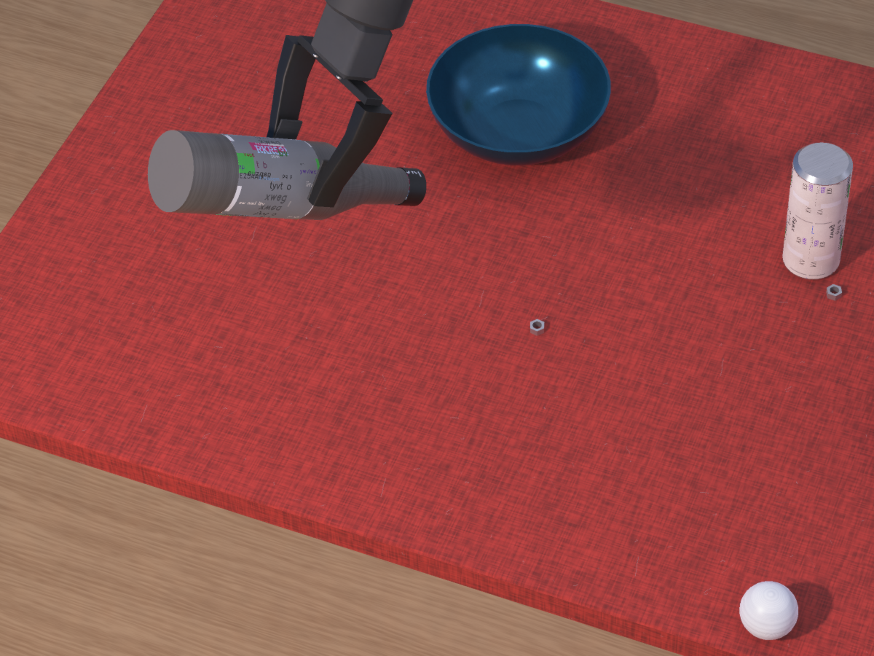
Which lies at the greater depth: the can at column 817, row 210 or the bottle at column 264, row 177?
the can

What's the range from the camera to the nut at column 832, row 295?
7 feet

Does the gap between the lens and the spot at pixel column 443, row 83 exceed 10 feet? Answer yes or no.
no

Along the viewing direction, how far away is the spot at pixel column 473, row 271?
7 feet

Range to the spot at pixel column 486, row 86?
8 feet

Where along the depth axis is the spot at pixel column 746, row 102, counting from the camera?
8 feet

Say whether the spot at pixel column 589, row 65 sits closer to the lens than the spot at pixel column 341, row 154 does. Answer yes or no.
no

What's the z-distance of the spot at pixel column 614, row 228 from the camera?
8 feet

